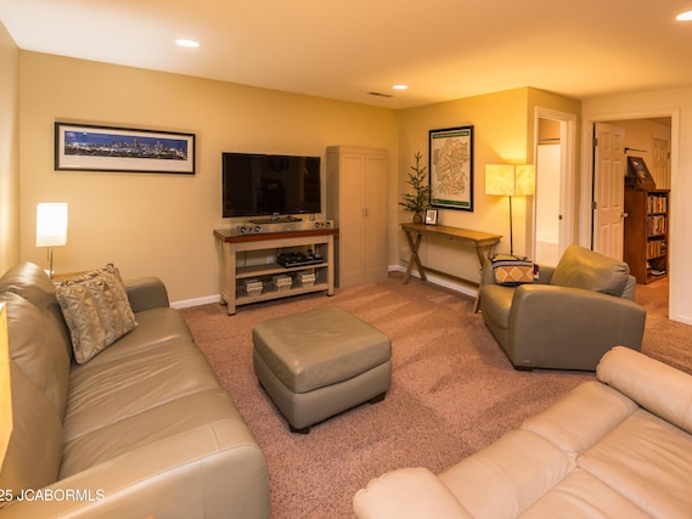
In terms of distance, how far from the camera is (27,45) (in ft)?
10.9

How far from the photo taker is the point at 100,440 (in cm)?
151

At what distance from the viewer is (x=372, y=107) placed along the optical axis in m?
5.58

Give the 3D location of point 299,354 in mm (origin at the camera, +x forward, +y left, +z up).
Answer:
(2250, 250, -518)

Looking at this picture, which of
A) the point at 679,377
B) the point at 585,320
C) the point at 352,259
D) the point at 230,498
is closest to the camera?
the point at 230,498

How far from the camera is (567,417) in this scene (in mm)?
1543

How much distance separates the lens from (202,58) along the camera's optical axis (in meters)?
3.54

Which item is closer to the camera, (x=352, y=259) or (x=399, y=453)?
(x=399, y=453)

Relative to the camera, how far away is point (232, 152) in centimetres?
448

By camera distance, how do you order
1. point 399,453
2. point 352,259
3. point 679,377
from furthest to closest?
point 352,259 → point 399,453 → point 679,377

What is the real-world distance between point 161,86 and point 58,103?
867 mm

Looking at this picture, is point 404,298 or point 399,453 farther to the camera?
point 404,298

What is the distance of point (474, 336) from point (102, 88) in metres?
4.02

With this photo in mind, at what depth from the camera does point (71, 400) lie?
71.4 inches

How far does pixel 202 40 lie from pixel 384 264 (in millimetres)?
3491

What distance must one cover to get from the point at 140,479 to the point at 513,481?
1.07m

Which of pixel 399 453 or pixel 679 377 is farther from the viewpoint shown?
pixel 399 453

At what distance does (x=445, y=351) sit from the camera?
3.31 m

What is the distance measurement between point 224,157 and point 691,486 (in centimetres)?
422

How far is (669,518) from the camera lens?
3.65ft

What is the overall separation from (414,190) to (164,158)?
3.22 metres

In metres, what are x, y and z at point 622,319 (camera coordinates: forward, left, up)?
(2.75, -1.89, -0.41)

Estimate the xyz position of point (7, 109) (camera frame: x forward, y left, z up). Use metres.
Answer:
(2.98, 2.39, 1.06)
